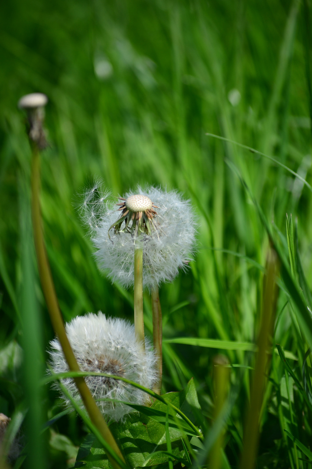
Determine whether the feathery white seed at 155,245 is narrower than 70 mm.
Answer: yes
Please work out how wide the yellowish stem at 157,335 is.
Answer: 3 mm
How far is the feathery white seed at 155,245 from me, looking through this camera?
Answer: 206 mm
